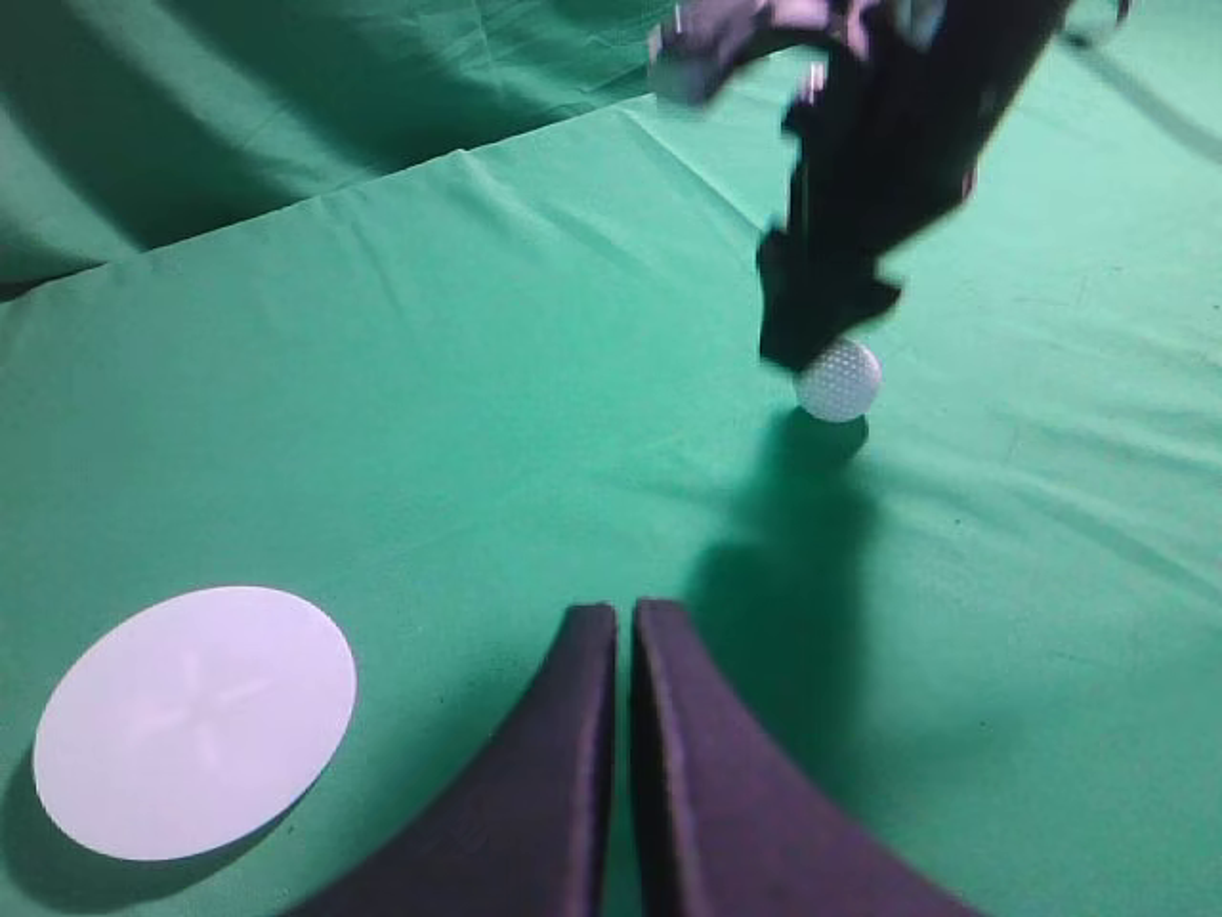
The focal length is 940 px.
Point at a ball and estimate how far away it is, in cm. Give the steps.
Location: (837, 386)
Opposite edges: (810, 413), (874, 356)
Apparent size = sqrt((874 - 810)^2 + (413 - 356)^2) = 86 px
Physical size: about 4.0 cm
Depth = focal length * physical size / apparent size = 940 * 4.0 / 86 = 43.7 cm
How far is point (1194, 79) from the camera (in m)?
0.66
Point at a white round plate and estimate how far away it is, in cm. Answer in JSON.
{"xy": [193, 725], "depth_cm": 37.0}
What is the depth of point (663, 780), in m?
0.08
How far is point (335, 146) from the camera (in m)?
0.71
